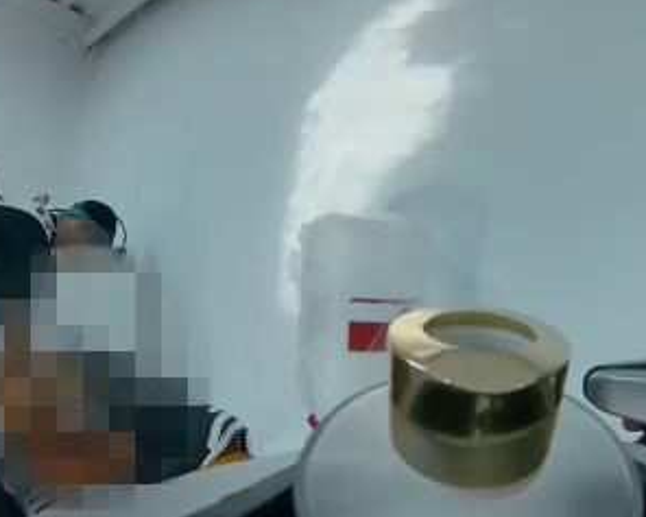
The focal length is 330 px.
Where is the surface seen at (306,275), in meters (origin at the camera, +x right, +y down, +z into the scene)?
(-0.033, 0.034, 0.687)

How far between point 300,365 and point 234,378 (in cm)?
62.3

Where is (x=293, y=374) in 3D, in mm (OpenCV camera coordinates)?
(-105, 361, 1056)

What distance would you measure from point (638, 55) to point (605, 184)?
15.46 inches

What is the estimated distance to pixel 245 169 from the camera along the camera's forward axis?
4.086 ft

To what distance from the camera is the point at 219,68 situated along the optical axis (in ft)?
4.730

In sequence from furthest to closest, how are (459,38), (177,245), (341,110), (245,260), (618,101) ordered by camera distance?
(177,245) > (245,260) > (341,110) > (459,38) > (618,101)

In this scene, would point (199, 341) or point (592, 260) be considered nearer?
point (592, 260)

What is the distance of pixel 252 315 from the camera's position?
1.172m

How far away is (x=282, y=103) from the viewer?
1.174m

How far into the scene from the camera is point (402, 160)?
884 mm

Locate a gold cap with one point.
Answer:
(479, 393)

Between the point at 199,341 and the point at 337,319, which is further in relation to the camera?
the point at 199,341

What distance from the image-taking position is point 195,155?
1.445 m

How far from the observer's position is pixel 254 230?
3.904 ft

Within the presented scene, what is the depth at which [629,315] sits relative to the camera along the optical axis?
513mm

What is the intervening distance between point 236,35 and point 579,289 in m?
1.662

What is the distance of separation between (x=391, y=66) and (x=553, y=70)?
0.473 meters
